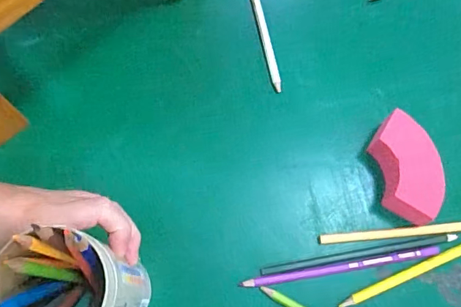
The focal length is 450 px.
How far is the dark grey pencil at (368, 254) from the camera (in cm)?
38.2
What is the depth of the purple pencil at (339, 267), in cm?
38.0
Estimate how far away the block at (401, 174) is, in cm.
38.6
